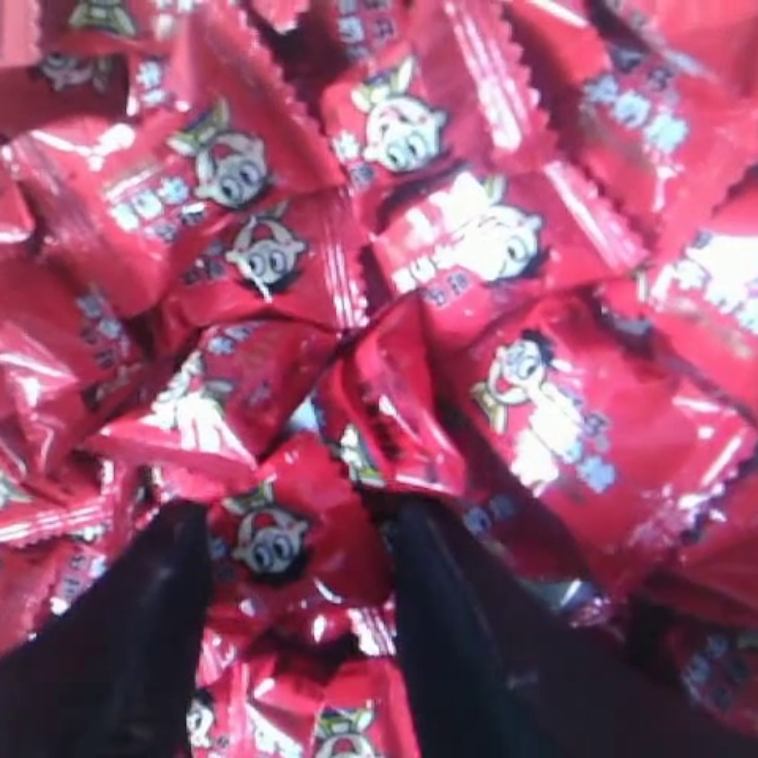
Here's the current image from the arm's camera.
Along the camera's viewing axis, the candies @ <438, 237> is 4.4 inches out.
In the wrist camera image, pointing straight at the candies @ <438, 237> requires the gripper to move up.
